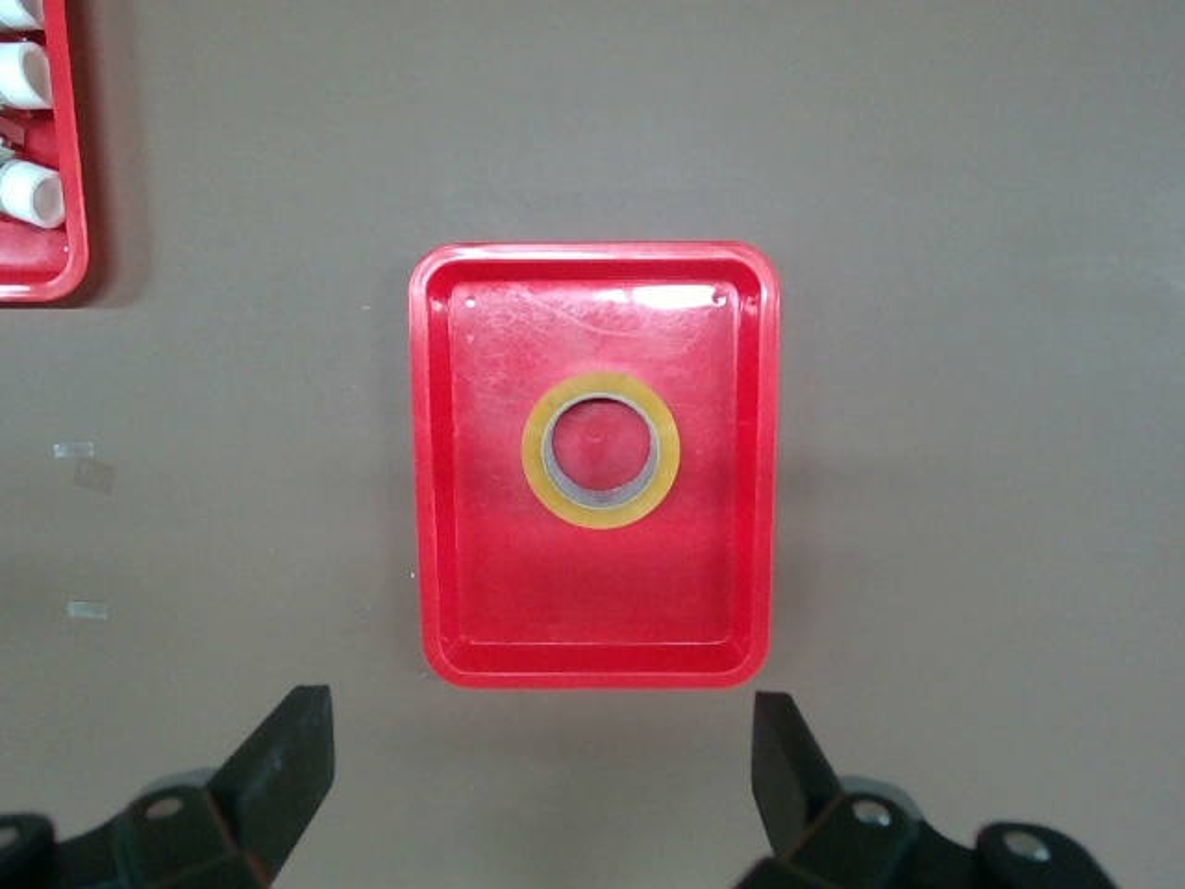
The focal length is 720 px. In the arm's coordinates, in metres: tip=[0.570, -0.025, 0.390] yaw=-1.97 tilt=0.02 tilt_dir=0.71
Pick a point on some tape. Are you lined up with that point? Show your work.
Tape: at (600, 452)
Where the gripper would land: (589, 471)
Offset right in the image: about 0.009 m
Offset up in the image: about 0.014 m
Image right, in the arm's axes = (cos(yaw), sin(yaw)) = (cos(-1.97), sin(-1.97)) = (-0.389, -0.921)
Image up, in the arm's axes = (-sin(yaw), cos(yaw)) = (0.921, -0.389)
Move = offset right * image right + offset up * image up = 0.009 * (-0.389, -0.921) + 0.014 * (0.921, -0.389) = (0.009, -0.014) m
Target = tip + move = (0.570, -0.025) + (0.009, -0.014) = (0.579, -0.039) m
Distance to move = sqrt(0.009^2 + (-0.014)^2) = 0.017 m
Lined up (within 0.02 m)? 0.017 < 0.02, so yes
